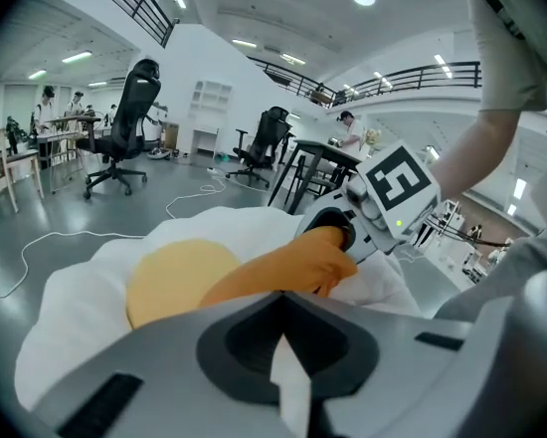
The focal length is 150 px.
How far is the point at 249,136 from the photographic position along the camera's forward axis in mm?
3569

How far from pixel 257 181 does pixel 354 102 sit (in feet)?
12.835

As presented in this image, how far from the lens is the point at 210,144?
3769 mm

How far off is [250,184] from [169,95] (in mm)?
3592

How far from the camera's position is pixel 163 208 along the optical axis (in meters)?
1.067

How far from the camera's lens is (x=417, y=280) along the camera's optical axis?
105.6cm

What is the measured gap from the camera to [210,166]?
2580 mm

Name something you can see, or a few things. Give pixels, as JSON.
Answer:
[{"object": "white pillow", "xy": [79, 304]}]

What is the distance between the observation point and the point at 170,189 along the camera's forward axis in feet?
4.552

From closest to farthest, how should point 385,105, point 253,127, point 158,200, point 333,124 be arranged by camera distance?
point 158,200 → point 385,105 → point 253,127 → point 333,124

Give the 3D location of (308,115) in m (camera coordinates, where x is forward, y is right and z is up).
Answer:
(5.305, 1.387, 4.208)

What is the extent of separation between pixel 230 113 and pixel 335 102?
435.9 cm

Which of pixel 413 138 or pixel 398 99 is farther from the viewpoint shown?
pixel 413 138

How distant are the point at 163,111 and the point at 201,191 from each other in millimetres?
3265

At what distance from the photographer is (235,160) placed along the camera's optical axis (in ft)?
12.394

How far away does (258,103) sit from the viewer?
3.406 m

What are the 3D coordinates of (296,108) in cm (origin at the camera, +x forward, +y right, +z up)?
(477.7, 81.4, 412.2)

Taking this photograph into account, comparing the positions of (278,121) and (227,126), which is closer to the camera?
(278,121)
